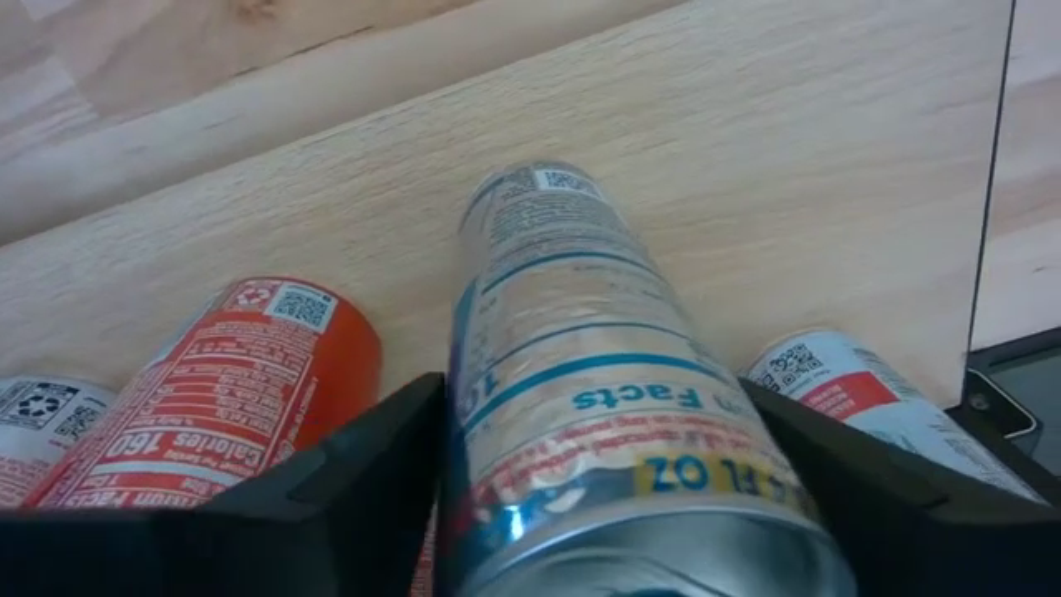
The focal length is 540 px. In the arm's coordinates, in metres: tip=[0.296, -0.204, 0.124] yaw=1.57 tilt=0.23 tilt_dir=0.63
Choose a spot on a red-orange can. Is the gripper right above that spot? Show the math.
Red-orange can: pixel (218, 390)
Where the gripper would land: (532, 237)
Offset right in the image: about -0.080 m
Offset up in the image: about -0.006 m
Image right, in the arm's axes = (cos(yaw), sin(yaw)) = (cos(1.57), sin(1.57)) = (0.001, 1.000)
Image up, in the arm's axes = (-sin(yaw), cos(yaw)) = (-1.000, 0.001)
Move = offset right * image right + offset up * image up = -0.080 * (0.001, 1.000) + (-0.006) * (-1.000, 0.001) = (0.006, -0.080) m
Target = tip + move = (0.296, -0.204) + (0.006, -0.080) = (0.302, -0.284) m
Length of the move = sqrt(0.006^2 + (-0.080)^2) = 0.080 m
Lined up (within 0.02 m)? 0.080 >= 0.02, so no
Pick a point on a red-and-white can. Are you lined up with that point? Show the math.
Red-and-white can: pixel (829, 382)
Where the gripper would land: (532, 237)
Offset right in the image: about 0.098 m
Offset up in the image: about -0.044 m
Image right, in the arm's axes = (cos(yaw), sin(yaw)) = (cos(1.57), sin(1.57)) = (0.001, 1.000)
Image up, in the arm's axes = (-sin(yaw), cos(yaw)) = (-1.000, 0.001)
Move = offset right * image right + offset up * image up = 0.098 * (0.001, 1.000) + (-0.044) * (-1.000, 0.001) = (0.044, 0.098) m
Target = tip + move = (0.296, -0.204) + (0.044, 0.098) = (0.340, -0.106) m
Length of the move = sqrt(0.044^2 + 0.098^2) = 0.107 m
Lined up (within 0.02 m)? 0.107 >= 0.02, so no
